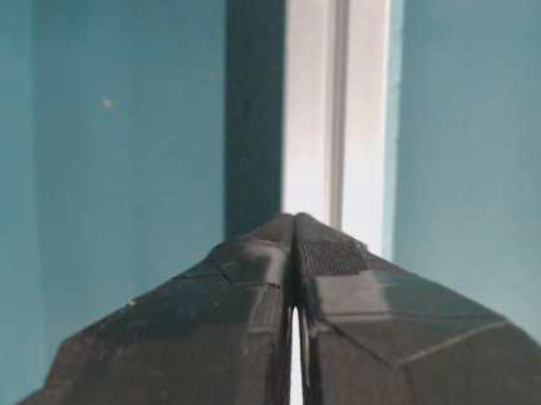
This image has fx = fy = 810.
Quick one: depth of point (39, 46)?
About 267 mm from the camera.
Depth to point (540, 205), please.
Approximately 274 mm.
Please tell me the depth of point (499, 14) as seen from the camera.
264 mm.
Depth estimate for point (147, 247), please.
The camera is 272 mm from point (147, 247).
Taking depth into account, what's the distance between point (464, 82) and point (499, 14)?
Roughly 25 mm.
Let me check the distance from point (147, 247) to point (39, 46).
They're about 75 mm apart.
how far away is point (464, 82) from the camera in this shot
Maybe 267 mm.
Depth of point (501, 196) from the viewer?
Point (501, 196) sits about 274 mm away.
